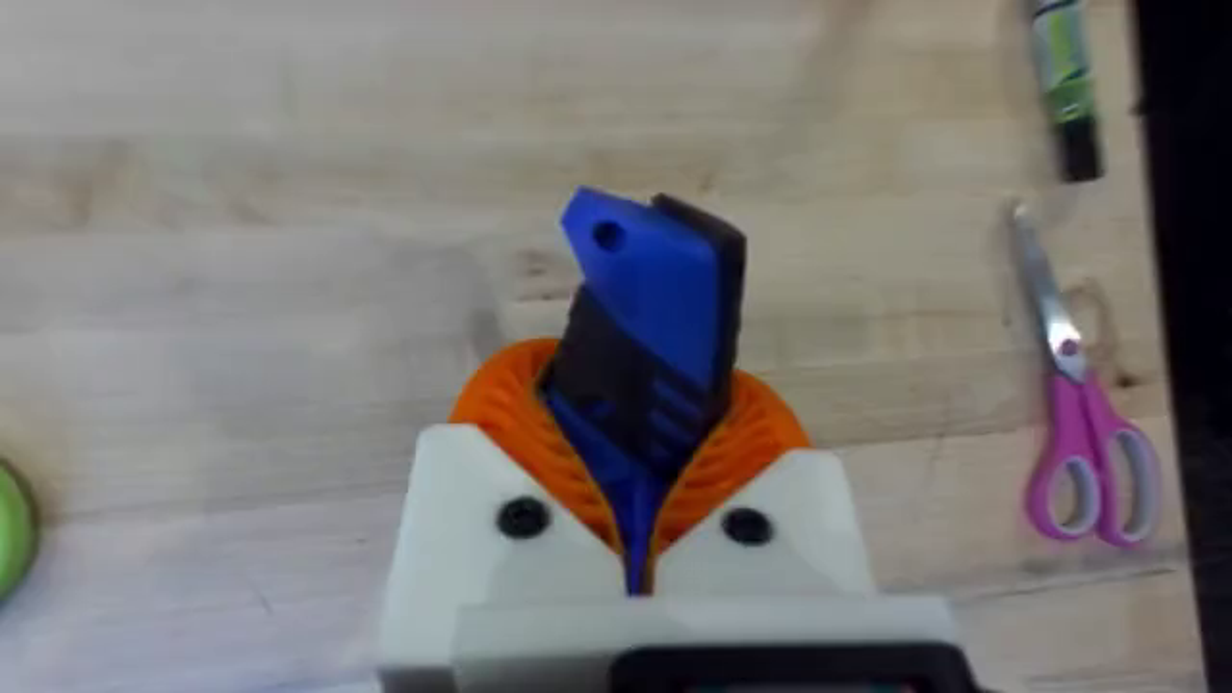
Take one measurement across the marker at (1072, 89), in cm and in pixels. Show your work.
Physical span ≈ 2.9 cm
Opposite edges: (1043, 93), (1092, 87)
Span in the image = √((1092 − 1043)² + (93 − 87)²) = 49 px
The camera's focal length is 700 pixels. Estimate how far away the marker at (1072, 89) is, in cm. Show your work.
Depth = focal length × physical span / span in the image = 700 × 2.9 / 49 = 41.4 cm
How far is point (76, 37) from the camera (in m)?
0.349
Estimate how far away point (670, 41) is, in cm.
39.4
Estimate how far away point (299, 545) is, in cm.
34.4
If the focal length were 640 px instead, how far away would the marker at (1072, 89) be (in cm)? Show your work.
Depth = focal length × physical span / span in the image = 640 × 2.9 / 49 = 37.9 cm
